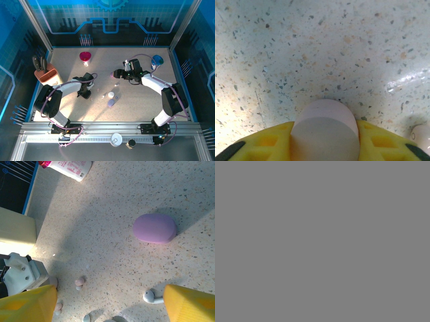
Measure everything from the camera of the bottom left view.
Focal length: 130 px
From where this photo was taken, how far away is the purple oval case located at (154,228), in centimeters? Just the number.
17.8
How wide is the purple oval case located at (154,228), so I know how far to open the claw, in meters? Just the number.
0.058
